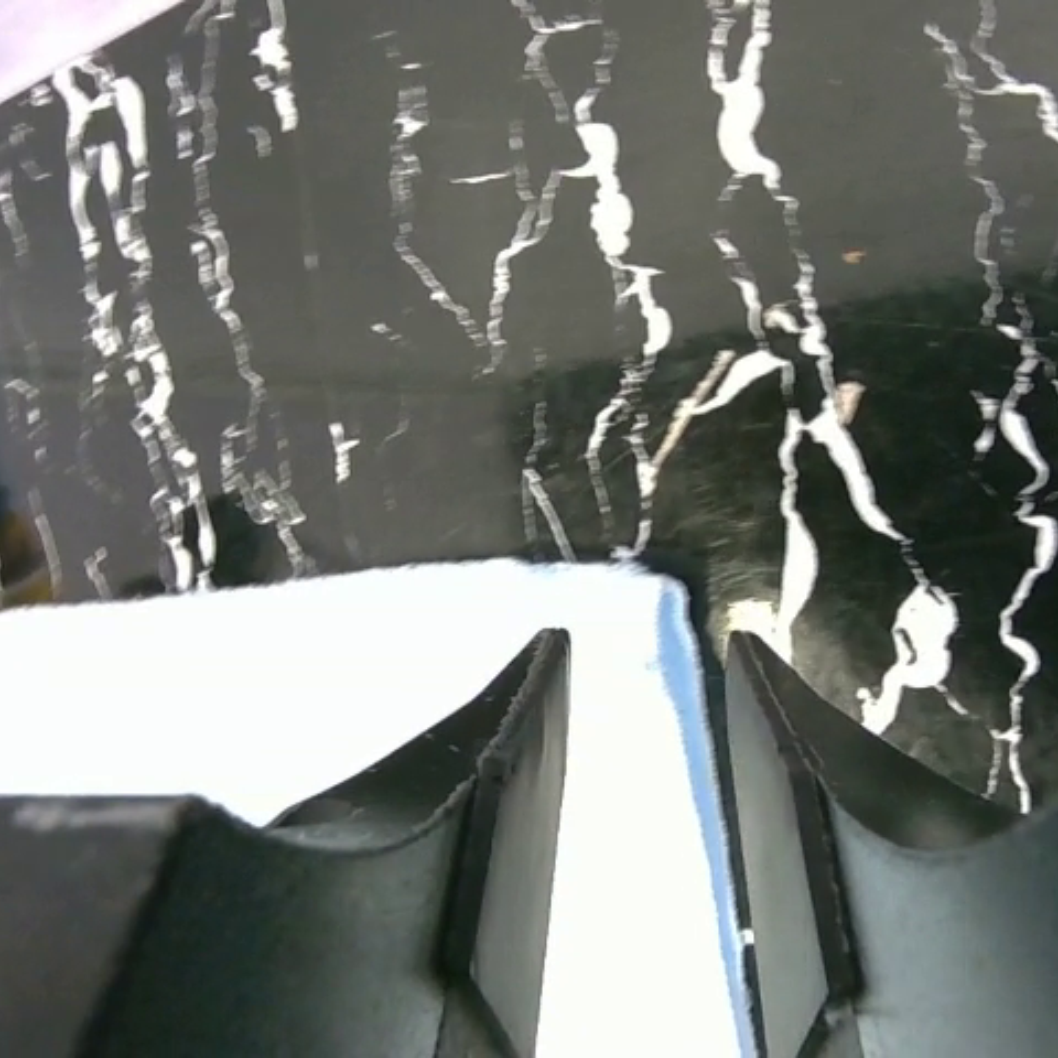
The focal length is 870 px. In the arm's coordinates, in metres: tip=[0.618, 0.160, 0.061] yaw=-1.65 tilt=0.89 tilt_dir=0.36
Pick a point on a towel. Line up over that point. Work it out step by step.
Towel: at (247, 699)
Where the gripper would land: (744, 610)
Offset right in the picture ≈ -0.162 m
Offset up in the picture ≈ -0.039 m
Picture right, in the arm's axes = (cos(yaw), sin(yaw)) = (cos(-1.65), sin(-1.65)) = (-0.079, -0.997)
Picture up, in the arm's axes = (-sin(yaw), cos(yaw)) = (0.997, -0.079)
Move = offset right × picture right + offset up × picture up = -0.162 × (-0.079, -0.997) + (-0.039) × (0.997, -0.079) = (-0.026, 0.165) m
Target = tip + move = (0.618, 0.160) + (-0.026, 0.165) = (0.592, 0.325) m
Length of the move = √((-0.026)² + 0.165²) = 0.167 m
Lined up to begin with (within 0.02 m)? 0.167 ≥ 0.02, so no
